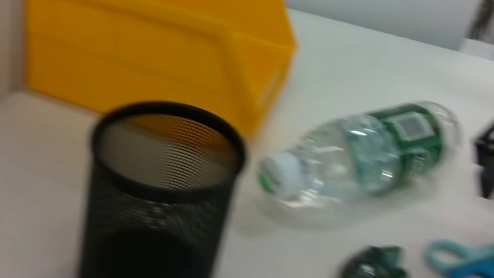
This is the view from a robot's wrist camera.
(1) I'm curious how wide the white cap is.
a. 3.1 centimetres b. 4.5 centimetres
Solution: a.
